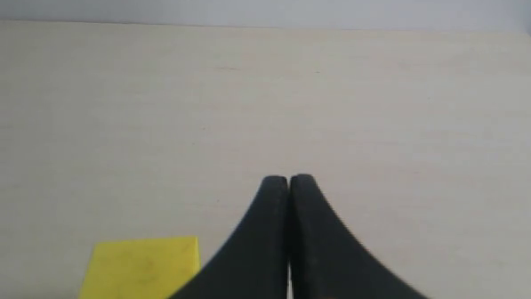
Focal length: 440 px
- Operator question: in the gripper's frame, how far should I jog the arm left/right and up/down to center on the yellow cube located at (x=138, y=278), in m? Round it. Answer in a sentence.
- In the end effector's frame, pointing the fingers straight at the yellow cube located at (x=138, y=278) calls for a shift of 0.07 meters left and 0.09 meters down.
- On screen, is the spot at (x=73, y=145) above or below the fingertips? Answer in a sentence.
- The spot at (x=73, y=145) appears above the fingertips in the picture.
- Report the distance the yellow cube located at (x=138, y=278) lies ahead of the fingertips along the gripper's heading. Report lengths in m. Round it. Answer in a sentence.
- For the fingertips to be even with the yellow cube located at (x=138, y=278), the arm must advance 0.07 meters.
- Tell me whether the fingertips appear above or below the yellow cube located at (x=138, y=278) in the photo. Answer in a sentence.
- The fingertips appear above the yellow cube located at (x=138, y=278) in the photo.
